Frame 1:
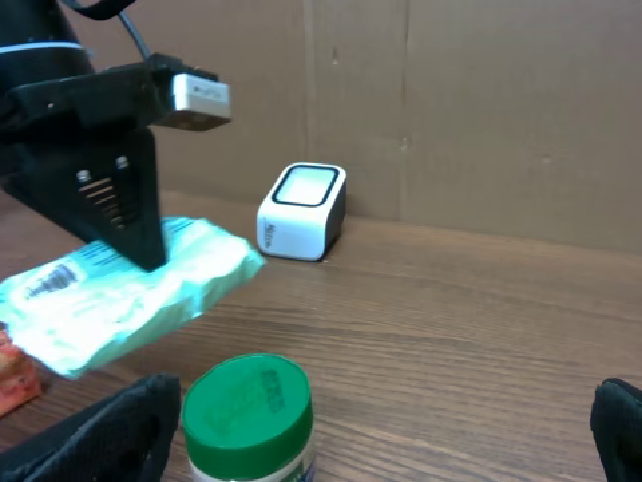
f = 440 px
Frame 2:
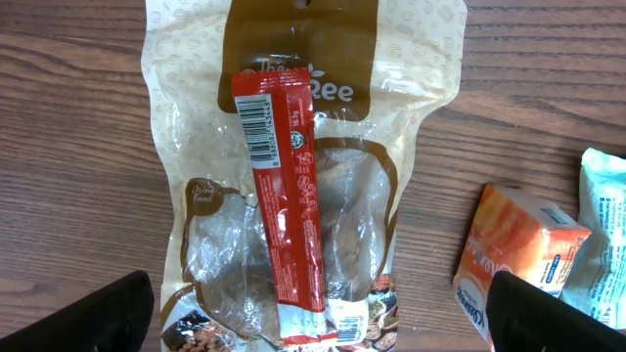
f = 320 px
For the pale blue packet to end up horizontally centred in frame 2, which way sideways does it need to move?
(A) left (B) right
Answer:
A
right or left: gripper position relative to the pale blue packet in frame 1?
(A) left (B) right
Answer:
B
